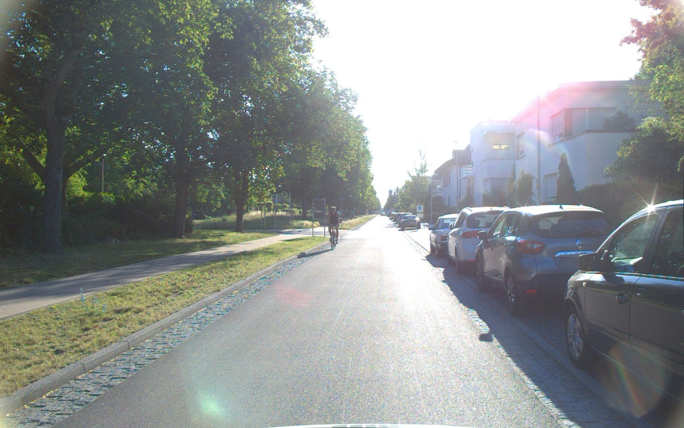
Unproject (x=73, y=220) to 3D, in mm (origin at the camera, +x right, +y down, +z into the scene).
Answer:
(-9160, 318, 19231)

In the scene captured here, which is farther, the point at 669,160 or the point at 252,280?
the point at 669,160

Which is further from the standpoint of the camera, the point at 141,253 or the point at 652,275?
the point at 141,253

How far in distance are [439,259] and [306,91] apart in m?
17.4

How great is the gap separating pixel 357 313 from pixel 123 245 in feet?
42.7

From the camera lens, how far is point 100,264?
1433cm

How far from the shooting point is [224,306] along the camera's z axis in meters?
9.46

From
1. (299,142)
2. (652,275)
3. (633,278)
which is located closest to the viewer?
(652,275)

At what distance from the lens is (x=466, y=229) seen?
13699 mm

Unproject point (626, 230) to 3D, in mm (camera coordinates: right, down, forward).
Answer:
(2427, 169, 4999)

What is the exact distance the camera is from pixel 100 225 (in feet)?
68.2

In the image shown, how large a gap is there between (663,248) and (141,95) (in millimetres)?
20264

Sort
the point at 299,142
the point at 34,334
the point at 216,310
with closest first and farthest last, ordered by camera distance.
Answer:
the point at 34,334
the point at 216,310
the point at 299,142

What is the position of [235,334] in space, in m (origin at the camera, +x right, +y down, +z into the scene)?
(-1.41, 1.48, 7.23)

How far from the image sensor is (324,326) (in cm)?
749

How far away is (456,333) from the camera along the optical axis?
7.13m

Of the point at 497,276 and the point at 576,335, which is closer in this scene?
the point at 576,335

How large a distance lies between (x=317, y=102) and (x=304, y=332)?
85.0ft

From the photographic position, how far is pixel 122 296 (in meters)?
9.70

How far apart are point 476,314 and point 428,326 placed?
4.22 feet

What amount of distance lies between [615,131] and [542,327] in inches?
864

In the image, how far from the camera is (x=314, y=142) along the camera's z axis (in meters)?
32.6

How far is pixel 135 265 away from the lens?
14.5 m
